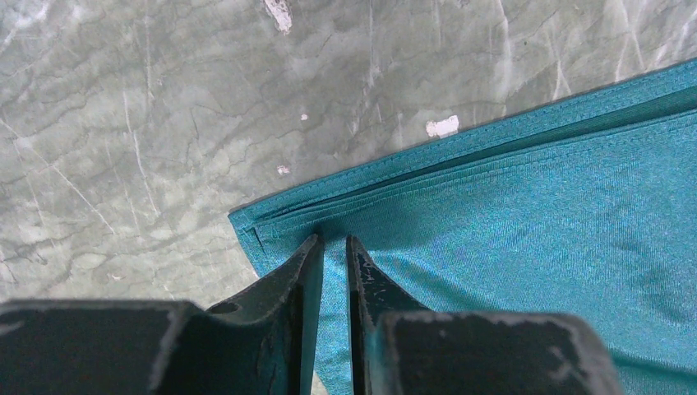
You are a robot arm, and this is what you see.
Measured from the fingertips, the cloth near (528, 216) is 0.080 meters away.
